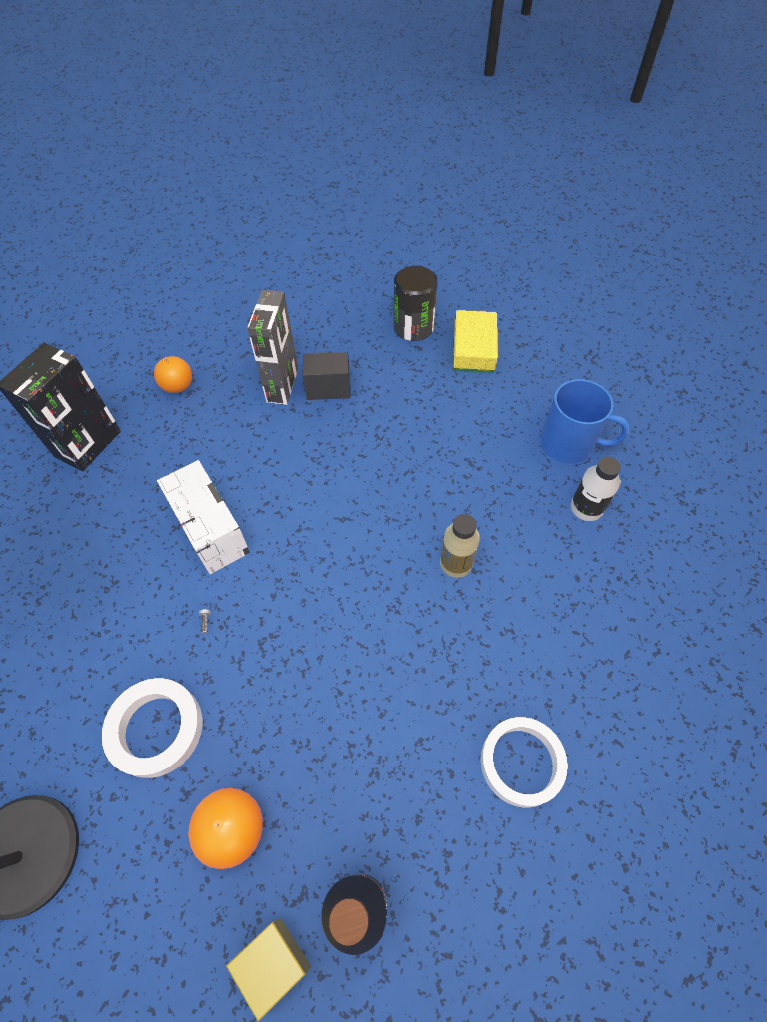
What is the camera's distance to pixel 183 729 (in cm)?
74.3

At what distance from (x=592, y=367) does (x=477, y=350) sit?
0.688ft

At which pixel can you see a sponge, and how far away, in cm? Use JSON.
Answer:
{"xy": [475, 341], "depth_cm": 105.2}

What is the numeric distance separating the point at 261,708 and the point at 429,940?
0.319 meters

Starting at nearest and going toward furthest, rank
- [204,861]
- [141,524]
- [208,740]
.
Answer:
[204,861], [208,740], [141,524]

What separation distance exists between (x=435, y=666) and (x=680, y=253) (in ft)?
3.255

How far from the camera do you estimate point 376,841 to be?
70.1 cm

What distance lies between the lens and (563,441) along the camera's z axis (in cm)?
92.8

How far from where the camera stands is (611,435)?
995 mm

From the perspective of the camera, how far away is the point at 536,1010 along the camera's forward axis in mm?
623

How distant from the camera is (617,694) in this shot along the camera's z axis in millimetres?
784

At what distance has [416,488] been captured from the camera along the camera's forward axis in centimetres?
94.6

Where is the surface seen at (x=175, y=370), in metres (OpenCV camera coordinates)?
(-0.344, -0.232, 1.005)

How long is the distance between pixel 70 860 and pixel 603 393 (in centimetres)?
91.9

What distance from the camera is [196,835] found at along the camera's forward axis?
0.647 meters

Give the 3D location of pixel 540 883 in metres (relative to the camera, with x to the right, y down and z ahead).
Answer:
(0.176, 0.416, 0.679)

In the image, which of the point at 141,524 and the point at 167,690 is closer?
the point at 167,690

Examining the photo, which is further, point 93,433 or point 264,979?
point 93,433
